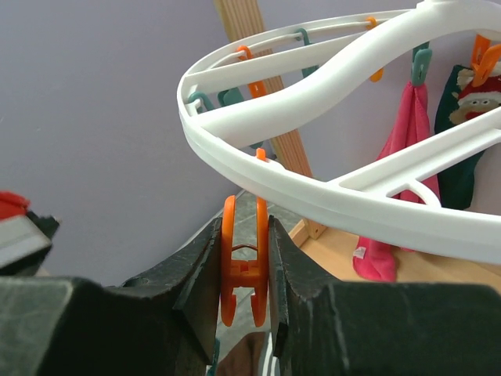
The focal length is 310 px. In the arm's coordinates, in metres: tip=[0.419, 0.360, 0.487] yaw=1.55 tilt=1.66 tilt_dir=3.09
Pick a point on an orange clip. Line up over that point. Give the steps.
Orange clip: pixel (239, 273)
Where the gripper would land: (245, 224)
Error right in the picture ≈ 0.000 m
Error up in the picture ≈ -0.029 m
Picture right, in the arm's axes = (cos(yaw), sin(yaw)) = (cos(1.55), sin(1.55)) = (0.021, 1.000)
Picture up, in the arm's axes = (-sin(yaw), cos(yaw)) = (-1.000, 0.021)
Move = error right · picture right + error up · picture up = 0.000 · (0.021, 1.000) + (-0.029) · (-1.000, 0.021) = (0.029, -0.001) m
New position = tip + move = (0.419, 0.360) + (0.029, -0.001) = (0.448, 0.359) m
Length of the move = √(0.029² + (-0.001)²) = 0.029 m
Lined up already (within 0.02 m)? 0.029 ≥ 0.02, so no
